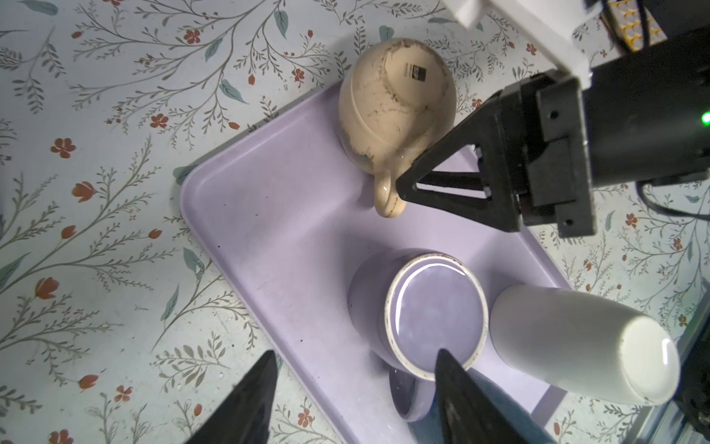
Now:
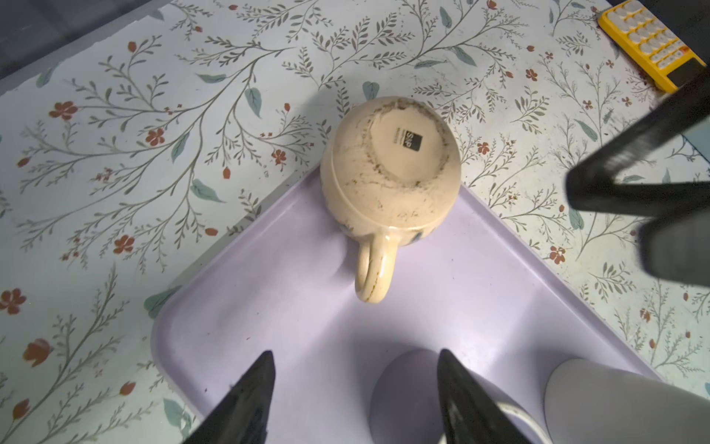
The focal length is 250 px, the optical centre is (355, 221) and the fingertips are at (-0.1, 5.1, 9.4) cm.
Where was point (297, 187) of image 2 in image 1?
[310, 102]
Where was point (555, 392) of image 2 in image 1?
[503, 306]
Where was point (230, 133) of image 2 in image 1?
[258, 46]
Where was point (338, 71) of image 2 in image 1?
[359, 11]
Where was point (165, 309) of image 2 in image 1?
[193, 175]
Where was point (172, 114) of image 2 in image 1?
[209, 19]
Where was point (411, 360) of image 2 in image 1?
[386, 256]
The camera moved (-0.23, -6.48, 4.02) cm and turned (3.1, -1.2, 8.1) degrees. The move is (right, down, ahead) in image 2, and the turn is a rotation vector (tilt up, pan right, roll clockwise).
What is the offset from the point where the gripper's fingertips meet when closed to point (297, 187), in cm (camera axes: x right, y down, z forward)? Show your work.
Match in image 1: (310, 102)
Lens distortion: small, but non-square pixels can throw off triangulation
Depth ~ 21.6 cm
Right of the camera ~ -5.1 cm
Down from the camera ~ -2.8 cm
Offset = (right, down, depth) - fingertips = (-5.1, -2.8, 21.6) - (-0.1, 5.1, 9.4) = (-5.0, -7.9, 12.2) cm
Would the fingertips close on that exact spot? no
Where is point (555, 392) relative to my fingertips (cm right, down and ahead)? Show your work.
Match in image 1: (503, 306)
Lens distortion: small
With the camera's turn undone = (503, 306) rotated by (-3.1, 1.2, -8.1) degrees = (525, 300)
Disparity in y = 300 - 392 = -92 px
Pixels from centre = 300 - 221 = 79 px
Depth = (focal length * move down - pixels from centre * move ahead) / disparity = (250 * (-6.48) - 79 * 4.02) / (-92) = (-1620 - 317.58) / (-92) = -1937.58 / (-92) = 21.1 cm
Right of the camera ~ 17.0 cm
Down from the camera ~ 13.5 cm
Offset = (right, down, depth) - fingertips = (17.0, 13.5, 21.1) - (-0.1, 5.1, 9.4) = (17.1, 8.4, 11.7) cm
Would the fingertips close on that exact spot? no
